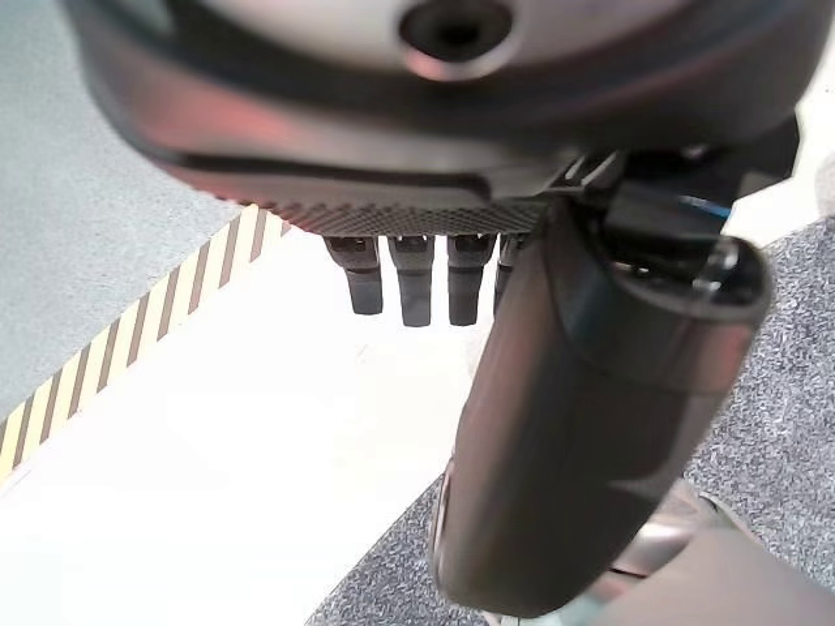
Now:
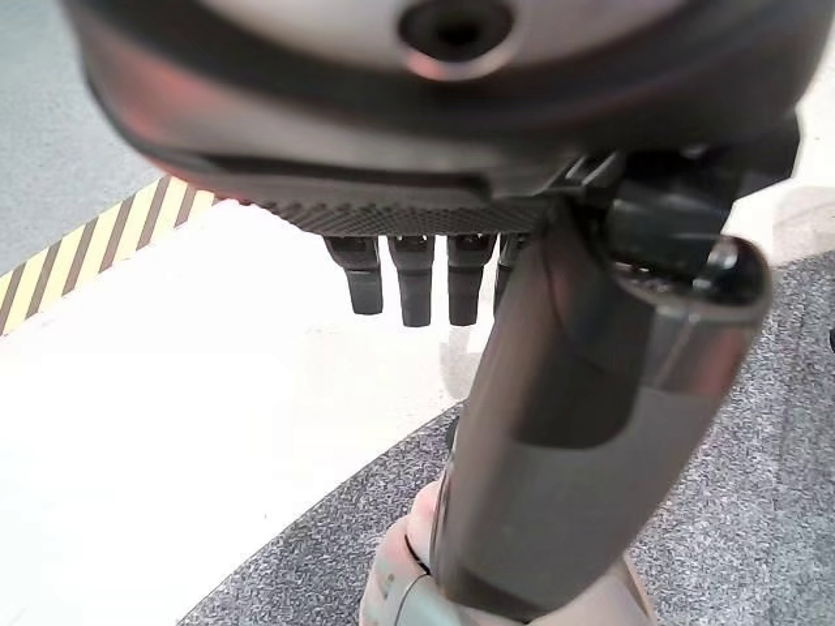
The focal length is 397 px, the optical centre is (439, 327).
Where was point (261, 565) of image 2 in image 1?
[341, 600]
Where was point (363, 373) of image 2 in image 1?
[411, 396]
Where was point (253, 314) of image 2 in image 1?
[300, 356]
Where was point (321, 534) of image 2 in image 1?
[395, 562]
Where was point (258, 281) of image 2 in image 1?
[301, 323]
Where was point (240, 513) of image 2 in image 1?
[314, 550]
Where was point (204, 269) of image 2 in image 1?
[250, 321]
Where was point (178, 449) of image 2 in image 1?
[248, 495]
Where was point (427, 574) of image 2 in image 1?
hidden
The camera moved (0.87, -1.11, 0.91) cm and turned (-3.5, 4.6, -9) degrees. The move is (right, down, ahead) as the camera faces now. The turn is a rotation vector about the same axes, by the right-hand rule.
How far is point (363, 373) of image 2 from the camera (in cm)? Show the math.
In image 1: (411, 396)
Lens distortion: small
Corrected for the turn = (411, 396) rotated by (3.5, -4.6, 9) degrees = (371, 364)
Disparity in y = 364 - 373 = -9 px, too small to triangulate
Depth: about 53.3 cm
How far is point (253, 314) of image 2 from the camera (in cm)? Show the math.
In image 1: (300, 356)
Lens distortion: small
Corrected for the turn = (300, 356) rotated by (3.5, -4.6, 9) degrees = (262, 307)
Disparity in x = 262 - 253 = 9 px, too small to triangulate
Depth: about 55.1 cm
